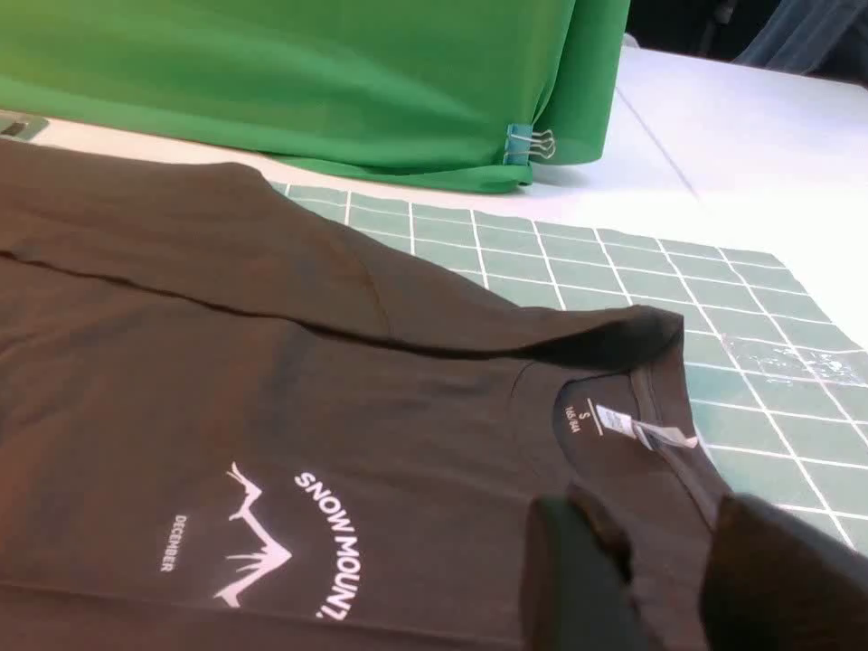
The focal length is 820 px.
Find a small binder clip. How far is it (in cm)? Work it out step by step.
Location: (529, 143)
Opposite edges: (504, 144), (555, 144)
Span in the image = 555 - 504 = 51 px
Real span ≈ 4.2 cm
Depth = focal length * real span / span in the image = 820 * 4.2 / 51 = 67.5 cm
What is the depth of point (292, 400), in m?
0.399
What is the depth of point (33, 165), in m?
0.576
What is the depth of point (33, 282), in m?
0.459
